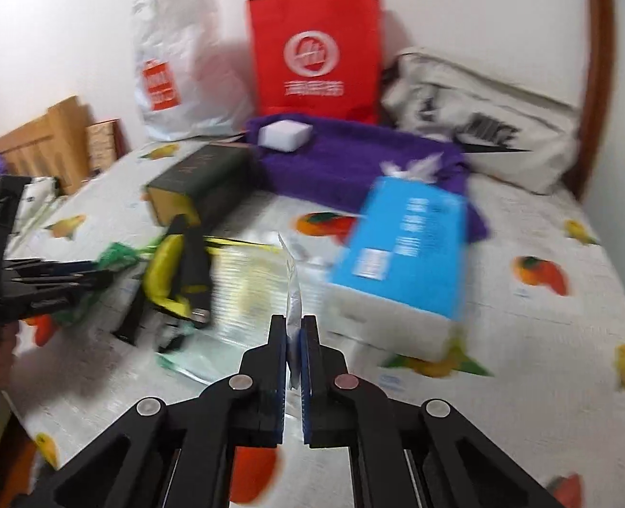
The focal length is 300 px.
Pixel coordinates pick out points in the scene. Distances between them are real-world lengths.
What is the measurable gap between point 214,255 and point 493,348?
240 mm

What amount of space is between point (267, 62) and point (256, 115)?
12.3 cm

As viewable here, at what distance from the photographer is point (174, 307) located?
202mm

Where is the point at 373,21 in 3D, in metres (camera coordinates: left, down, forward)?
(-0.106, -0.371, 0.359)

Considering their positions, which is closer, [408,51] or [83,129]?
[408,51]

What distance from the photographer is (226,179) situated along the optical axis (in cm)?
30.3

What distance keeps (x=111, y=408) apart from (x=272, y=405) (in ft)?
0.59

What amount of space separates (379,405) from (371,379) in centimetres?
13.2

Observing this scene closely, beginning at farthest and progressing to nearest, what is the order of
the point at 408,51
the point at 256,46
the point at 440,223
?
the point at 256,46, the point at 408,51, the point at 440,223

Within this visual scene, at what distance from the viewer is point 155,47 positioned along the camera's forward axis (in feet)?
1.22

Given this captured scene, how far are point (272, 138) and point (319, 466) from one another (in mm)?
416

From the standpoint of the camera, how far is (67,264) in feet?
0.73

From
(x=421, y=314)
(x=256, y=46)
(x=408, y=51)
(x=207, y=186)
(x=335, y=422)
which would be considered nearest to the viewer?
(x=335, y=422)

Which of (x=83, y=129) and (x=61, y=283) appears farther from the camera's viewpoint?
(x=83, y=129)

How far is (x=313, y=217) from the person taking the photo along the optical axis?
329 mm

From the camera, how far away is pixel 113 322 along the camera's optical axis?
0.22 m

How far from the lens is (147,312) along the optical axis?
0.748ft

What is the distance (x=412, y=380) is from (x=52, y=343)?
1.046 feet

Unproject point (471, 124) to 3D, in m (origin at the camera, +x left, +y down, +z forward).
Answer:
(-0.248, -0.197, 0.376)

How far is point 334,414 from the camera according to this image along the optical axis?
70 mm

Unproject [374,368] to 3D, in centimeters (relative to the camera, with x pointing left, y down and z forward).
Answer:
(-4.5, 8.1, 19.5)

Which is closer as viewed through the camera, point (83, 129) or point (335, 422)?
point (335, 422)

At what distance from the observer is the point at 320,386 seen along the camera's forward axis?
7.7 centimetres
